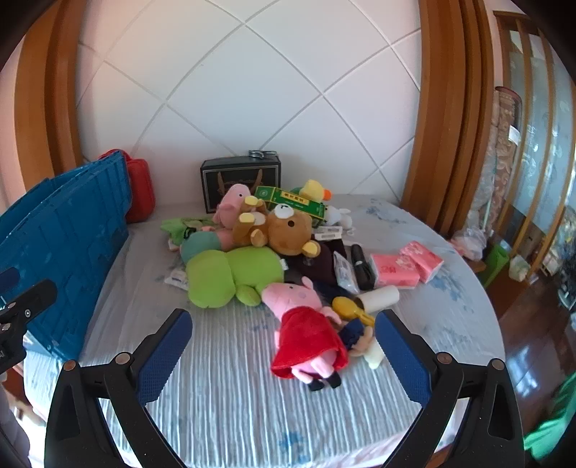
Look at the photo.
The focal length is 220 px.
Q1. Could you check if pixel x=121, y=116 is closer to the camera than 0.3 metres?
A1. No.

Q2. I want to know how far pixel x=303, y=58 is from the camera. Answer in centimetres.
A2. Approximately 60.8 centimetres.

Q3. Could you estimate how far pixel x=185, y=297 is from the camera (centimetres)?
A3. Approximately 47.3 centimetres.

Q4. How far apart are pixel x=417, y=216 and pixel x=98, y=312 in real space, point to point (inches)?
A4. Approximately 51.8 inches.

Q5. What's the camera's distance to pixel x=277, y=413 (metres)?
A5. Approximately 0.278 metres.

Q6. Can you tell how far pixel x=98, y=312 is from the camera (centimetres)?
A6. Approximately 39.2 centimetres.

